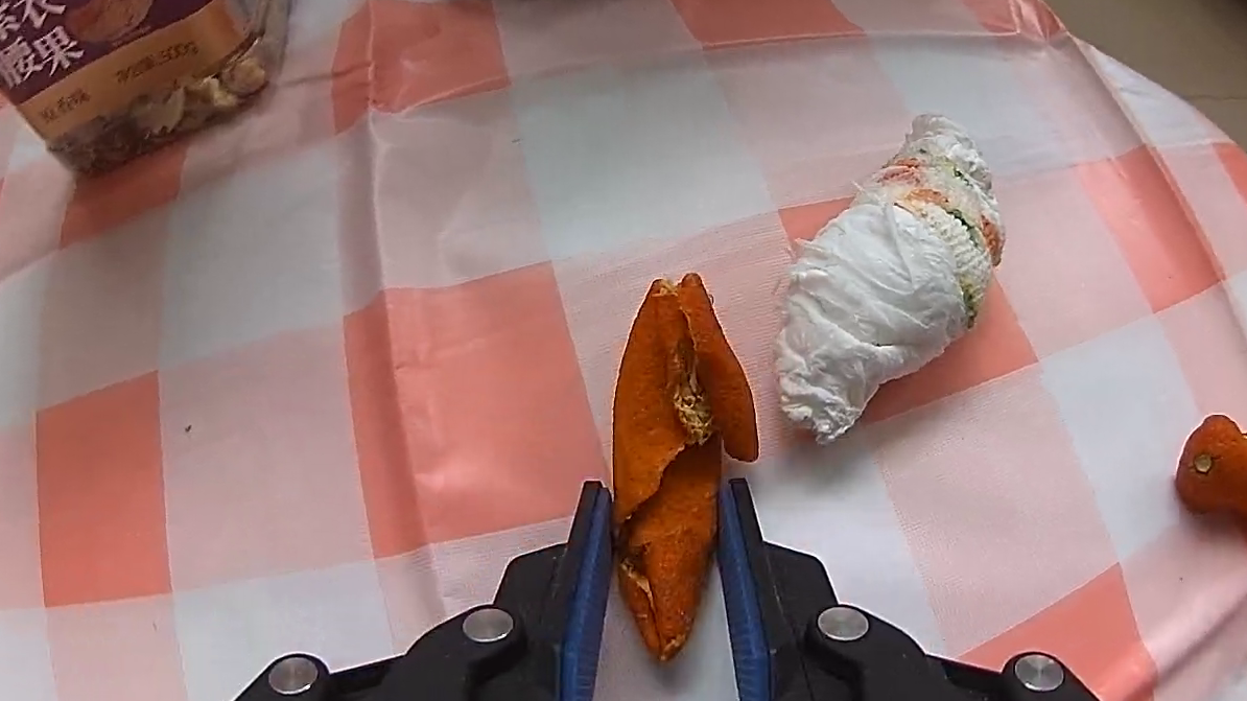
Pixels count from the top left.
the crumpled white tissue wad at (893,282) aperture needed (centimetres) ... 4
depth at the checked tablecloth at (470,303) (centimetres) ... 14
